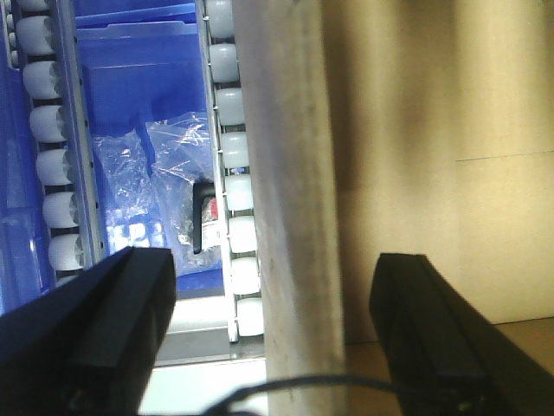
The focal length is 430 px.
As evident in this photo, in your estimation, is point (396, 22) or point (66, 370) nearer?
point (66, 370)

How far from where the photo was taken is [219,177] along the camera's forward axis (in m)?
0.334

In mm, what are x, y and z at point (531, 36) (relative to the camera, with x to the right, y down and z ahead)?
(187, -106, 302)

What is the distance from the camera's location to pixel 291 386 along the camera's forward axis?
3.34 inches

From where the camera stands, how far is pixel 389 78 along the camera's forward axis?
301mm

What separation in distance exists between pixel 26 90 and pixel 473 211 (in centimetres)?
35.3

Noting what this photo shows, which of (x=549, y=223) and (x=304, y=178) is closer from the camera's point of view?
(x=304, y=178)

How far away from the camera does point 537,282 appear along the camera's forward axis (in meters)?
0.314

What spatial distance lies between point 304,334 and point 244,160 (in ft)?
0.861

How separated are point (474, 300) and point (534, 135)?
0.413ft

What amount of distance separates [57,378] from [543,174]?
334 mm

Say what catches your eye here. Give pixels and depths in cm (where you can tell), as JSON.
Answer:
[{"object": "roller track", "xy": [235, 199], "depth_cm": 33.3}, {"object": "pale metal rail", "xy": [286, 173], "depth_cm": 7.4}, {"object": "blue bin", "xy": [129, 95]}]

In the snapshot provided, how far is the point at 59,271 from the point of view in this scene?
13.86 inches

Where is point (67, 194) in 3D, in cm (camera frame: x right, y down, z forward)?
(-16.0, 0.5, 34.5)

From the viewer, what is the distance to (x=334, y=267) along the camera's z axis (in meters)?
0.071

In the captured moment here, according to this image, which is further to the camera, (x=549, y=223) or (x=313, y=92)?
(x=549, y=223)

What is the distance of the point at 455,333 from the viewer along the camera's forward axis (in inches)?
3.36

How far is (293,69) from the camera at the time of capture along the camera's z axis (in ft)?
0.223
